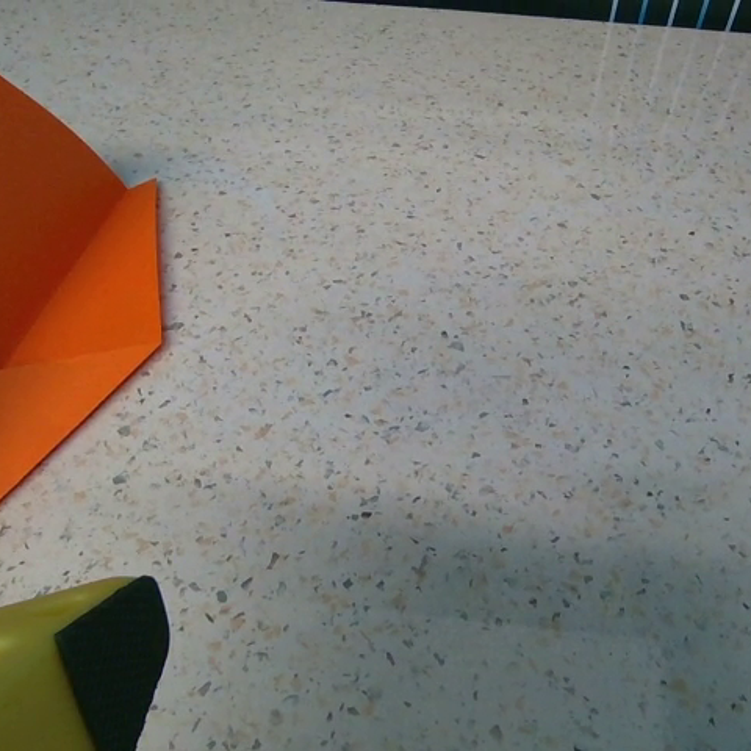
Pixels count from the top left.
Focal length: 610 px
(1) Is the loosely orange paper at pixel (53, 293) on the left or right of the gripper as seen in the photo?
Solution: left
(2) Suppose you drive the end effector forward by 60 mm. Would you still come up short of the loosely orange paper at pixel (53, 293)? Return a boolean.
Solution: true
